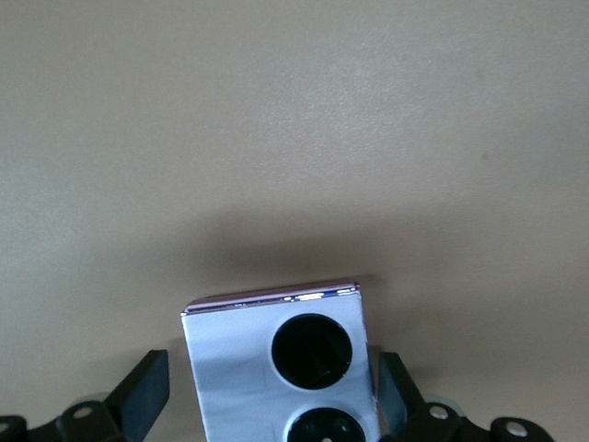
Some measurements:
The range from the camera to the square lavender phone @ (281, 363) is 14.1 centimeters.
The distance from the camera to point (314, 210) is 14.9 centimeters.
The estimated distance from the square lavender phone @ (281, 363) to point (314, 210) is 6.3 centimeters.
From the viewpoint of this photo, point (195, 134) is 14.9 centimeters away.
